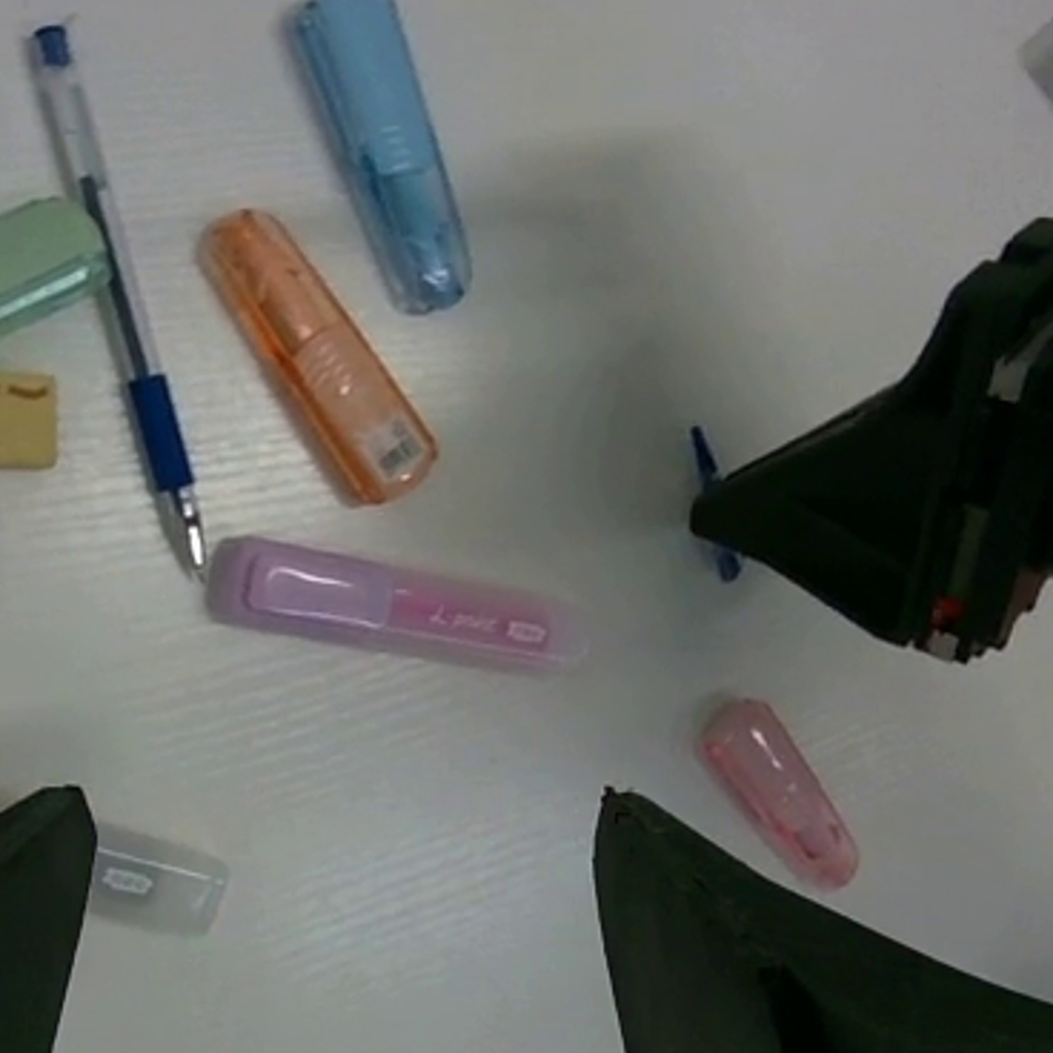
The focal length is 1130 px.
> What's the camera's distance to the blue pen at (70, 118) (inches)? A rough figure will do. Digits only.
11
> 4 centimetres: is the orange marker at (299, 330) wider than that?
No
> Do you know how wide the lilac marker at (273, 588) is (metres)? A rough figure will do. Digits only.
0.02
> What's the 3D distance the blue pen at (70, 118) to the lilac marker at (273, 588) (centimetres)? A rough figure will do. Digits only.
13
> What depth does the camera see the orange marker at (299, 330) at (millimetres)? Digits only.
295
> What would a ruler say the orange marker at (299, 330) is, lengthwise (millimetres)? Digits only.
84
